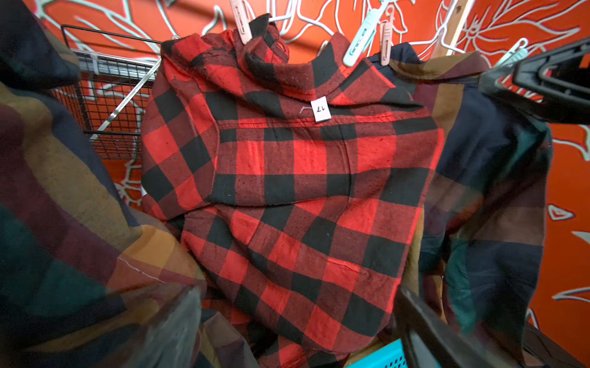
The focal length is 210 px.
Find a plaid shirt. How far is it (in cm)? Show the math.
Position in the image: (298, 196)
Edge pixels: (143, 156), (414, 228)
Apparent size = √((414 − 143)² + (228 − 156)²) = 280 px
True size ≈ 36.0 cm
Depth = focal length × true size / apparent size = 210 × 36.0 / 280 = 27.0 cm
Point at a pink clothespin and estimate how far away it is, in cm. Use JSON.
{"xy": [386, 26], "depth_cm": 31.2}
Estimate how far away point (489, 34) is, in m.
0.612
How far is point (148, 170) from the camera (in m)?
0.295
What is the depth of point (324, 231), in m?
0.260
